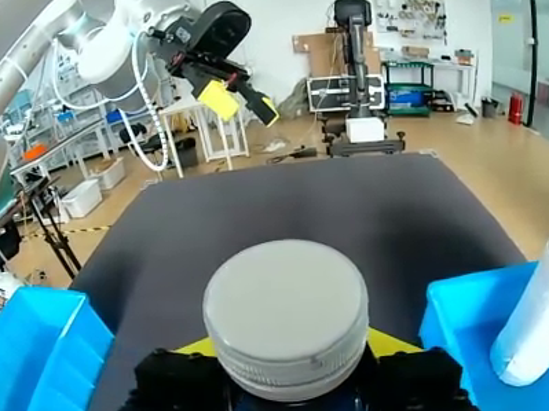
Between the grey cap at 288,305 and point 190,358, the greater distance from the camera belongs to point 190,358.
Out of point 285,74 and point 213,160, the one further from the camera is point 285,74.
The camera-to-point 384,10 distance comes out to 3.21m.
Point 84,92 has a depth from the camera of 3.75m.
